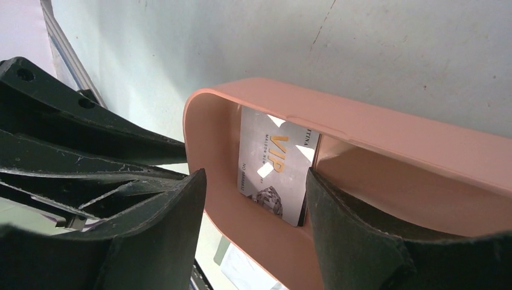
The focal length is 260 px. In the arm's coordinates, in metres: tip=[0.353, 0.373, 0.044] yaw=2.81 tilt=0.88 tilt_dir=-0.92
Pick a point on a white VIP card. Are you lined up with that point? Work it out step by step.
White VIP card: pixel (278, 143)
Spot straight below the gripper: (278, 161)
Error right in the image: about -0.001 m
Error up in the image: about 0.012 m
Image right, in the arm's axes = (cos(yaw), sin(yaw)) = (cos(2.81), sin(2.81)) = (-0.946, 0.326)
Image up, in the arm's axes = (-sin(yaw), cos(yaw)) = (-0.326, -0.946)
Move = error right * image right + error up * image up = -0.001 * (-0.946, 0.326) + 0.012 * (-0.326, -0.946) = (-0.003, -0.012) m
Goal = tip + move = (0.353, 0.373) + (-0.003, -0.012) = (0.350, 0.361) m
Distance to move = sqrt((-0.003)^2 + (-0.012)^2) = 0.012 m
Lined up (within 0.02 m)? 0.012 < 0.02, so yes
